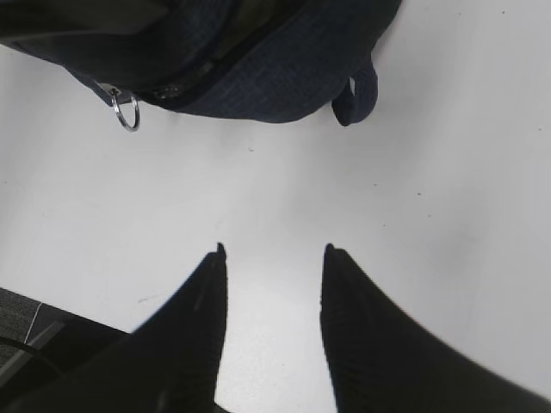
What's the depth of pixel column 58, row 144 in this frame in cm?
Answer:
roughly 30.3 centimetres
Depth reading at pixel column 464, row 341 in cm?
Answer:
roughly 27.1 centimetres
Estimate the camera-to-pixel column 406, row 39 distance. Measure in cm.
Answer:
roughly 29.7 centimetres
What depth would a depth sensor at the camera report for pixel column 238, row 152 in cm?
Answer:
roughly 29.5 centimetres
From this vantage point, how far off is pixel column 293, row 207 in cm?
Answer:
roughly 28.8 centimetres
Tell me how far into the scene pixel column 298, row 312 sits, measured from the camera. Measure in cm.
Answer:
roughly 27.9 centimetres
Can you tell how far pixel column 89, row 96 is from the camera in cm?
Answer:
roughly 30.6 centimetres
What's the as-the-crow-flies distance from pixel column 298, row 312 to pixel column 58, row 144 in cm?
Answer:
roughly 20.5 centimetres
